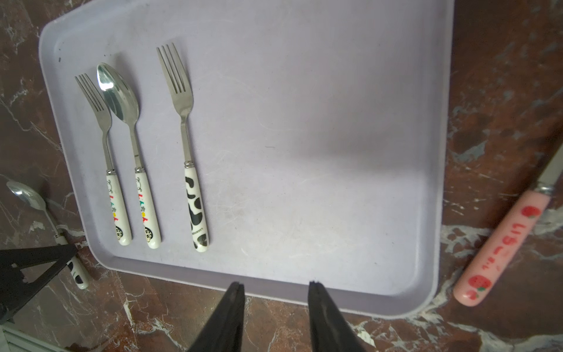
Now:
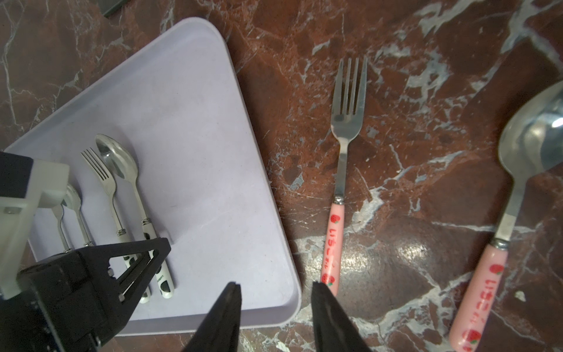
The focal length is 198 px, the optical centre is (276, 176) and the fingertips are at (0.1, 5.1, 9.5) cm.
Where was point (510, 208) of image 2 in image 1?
out of view
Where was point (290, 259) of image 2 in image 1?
[427, 246]
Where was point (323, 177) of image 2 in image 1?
[518, 153]
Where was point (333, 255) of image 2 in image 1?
[504, 256]
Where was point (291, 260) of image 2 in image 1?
[429, 248]
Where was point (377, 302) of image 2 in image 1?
[528, 321]
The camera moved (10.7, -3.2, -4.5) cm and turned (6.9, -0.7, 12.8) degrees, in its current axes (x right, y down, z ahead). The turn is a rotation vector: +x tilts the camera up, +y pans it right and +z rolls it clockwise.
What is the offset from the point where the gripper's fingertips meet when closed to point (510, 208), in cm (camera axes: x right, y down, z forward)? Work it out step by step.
Match in image 1: out of view, so can't triangulate
Estimated depth ≈ 12.9 cm
Right of the camera ≈ 15.4 cm
Down from the camera ≈ 1.9 cm
From the fingertips = (right, down, depth) - fingertips = (15.4, 1.9, 12.9) - (0.1, 5.1, 9.5) = (15.3, -3.2, 3.4) cm
Would closing now pinch that exact spot? no
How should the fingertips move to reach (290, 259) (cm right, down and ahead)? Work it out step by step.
Match in image 1: (427, 246)
Lens distortion: small
Corrected for the turn = (427, 246) rotated by (-6.9, 0.7, -12.8) degrees = (452, 237)
Shift in x = 452 - 290 = 162 px
Pixels from centre = 452 - 276 = 176 px
Depth = (focal length · move right - pixels from centre · move ahead) / shift = (198 · 10.7 - 176 · (-4.5)) / 162 = (2118.6 - (-792)) / 162 = 2910.6 / 162 = 18.0 cm
Right of the camera ≈ 1.2 cm
Down from the camera ≈ 7.0 cm
From the fingertips = (right, down, depth) - fingertips = (1.2, 7.0, 18.0) - (0.1, 5.1, 9.5) = (1.1, 1.9, 8.5) cm
Would closing now pinch that exact spot? no
